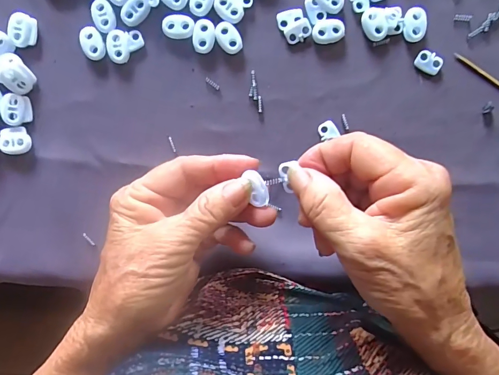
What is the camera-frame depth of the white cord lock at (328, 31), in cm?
26.0
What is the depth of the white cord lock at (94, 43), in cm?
26.0
